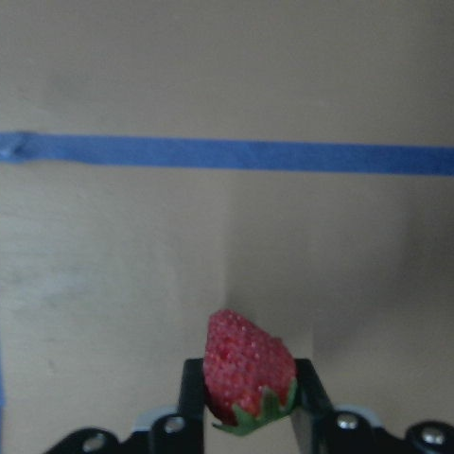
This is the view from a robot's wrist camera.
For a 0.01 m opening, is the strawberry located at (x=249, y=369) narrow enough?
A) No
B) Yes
A

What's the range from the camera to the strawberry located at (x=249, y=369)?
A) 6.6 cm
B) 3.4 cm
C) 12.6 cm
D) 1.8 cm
C

